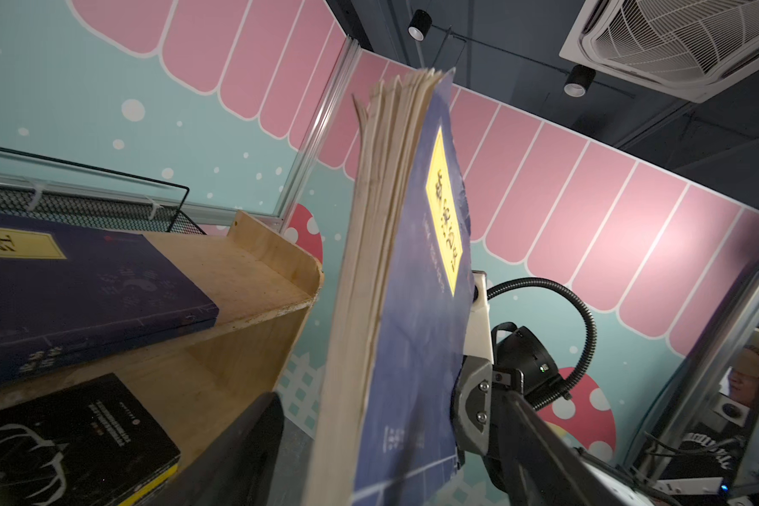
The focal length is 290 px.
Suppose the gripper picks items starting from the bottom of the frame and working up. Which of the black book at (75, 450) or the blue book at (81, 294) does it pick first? the black book
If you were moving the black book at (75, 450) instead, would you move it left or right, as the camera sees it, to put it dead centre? right
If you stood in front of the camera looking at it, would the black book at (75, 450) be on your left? no
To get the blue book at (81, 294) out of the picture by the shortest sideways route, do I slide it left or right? left
